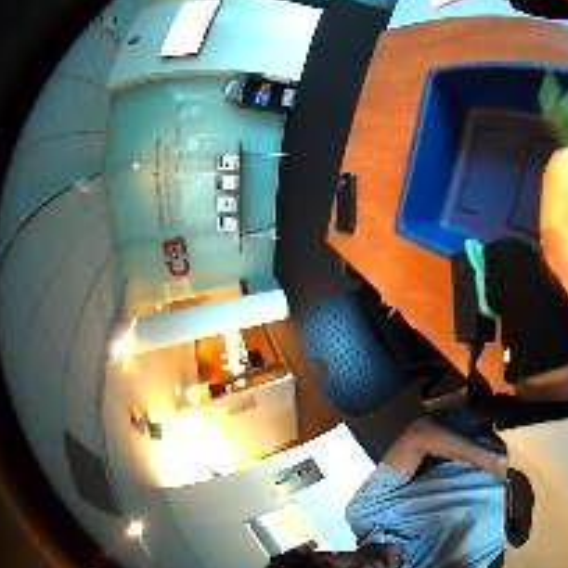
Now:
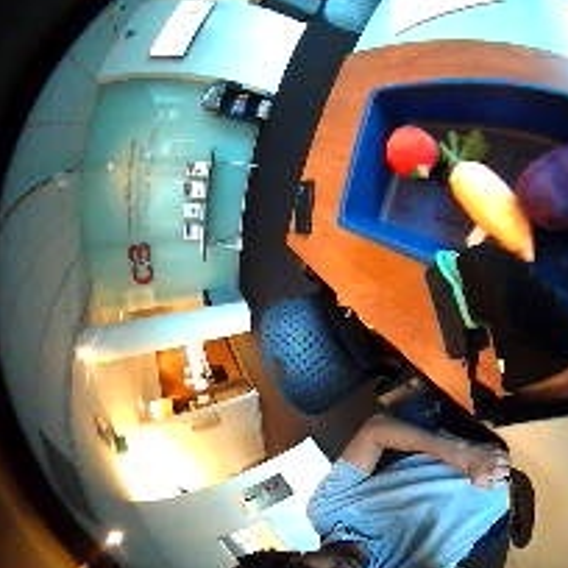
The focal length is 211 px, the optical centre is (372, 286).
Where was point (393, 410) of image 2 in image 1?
[438, 416]
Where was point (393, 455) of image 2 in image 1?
[434, 460]
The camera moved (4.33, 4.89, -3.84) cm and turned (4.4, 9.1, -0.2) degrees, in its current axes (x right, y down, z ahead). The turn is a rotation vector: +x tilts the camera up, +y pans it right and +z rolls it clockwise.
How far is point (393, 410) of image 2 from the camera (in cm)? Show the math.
In image 1: (438, 416)
Lens distortion: too large to triangulate
Depth ~ 57.3 cm
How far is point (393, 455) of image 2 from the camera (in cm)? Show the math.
In image 1: (434, 460)
Lens distortion: too large to triangulate
Depth ~ 52.7 cm
